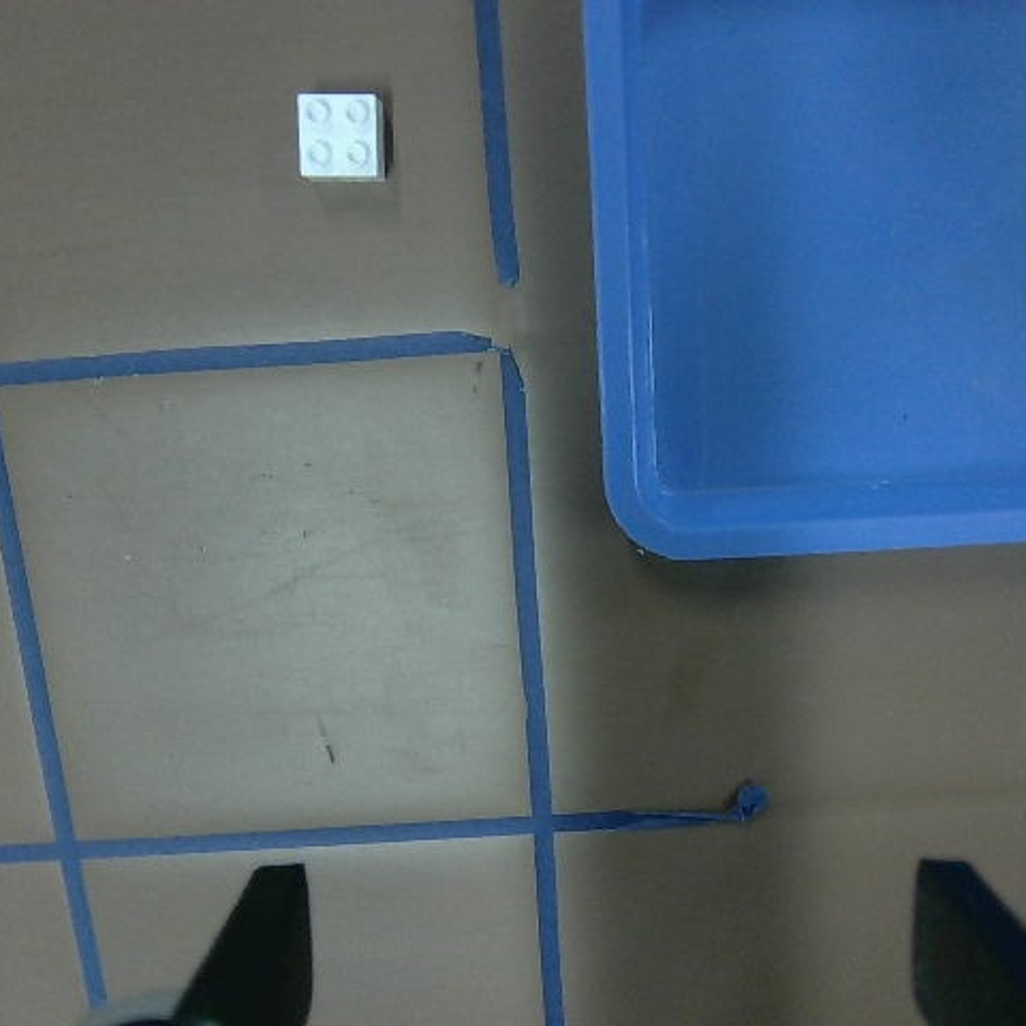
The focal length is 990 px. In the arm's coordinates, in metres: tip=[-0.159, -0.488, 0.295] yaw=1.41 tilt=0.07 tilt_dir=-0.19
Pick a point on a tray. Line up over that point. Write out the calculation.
Tray: pixel (896, 276)
Spot straight below the gripper: (572, 518)
Gap right in the picture ≈ 0.144 m
Gap up in the picture ≈ 0.104 m
Picture right, in the arm's axes = (cos(yaw), sin(yaw)) = (cos(1.41), sin(1.41)) = (0.160, 0.987)
Picture up, in the arm's axes = (-sin(yaw), cos(yaw)) = (-0.987, 0.160)
Move = gap right * picture right + gap up * picture up = 0.144 * (0.160, 0.987) + 0.104 * (-0.987, 0.160) = (-0.080, 0.159) m
Goal = tip + move = (-0.159, -0.488) + (-0.080, 0.159) = (-0.239, -0.329) m
Distance to move = sqrt((-0.080)^2 + 0.159^2) = 0.178 m
Lined up before the move (within 0.02 m)? 0.178 >= 0.02, so no
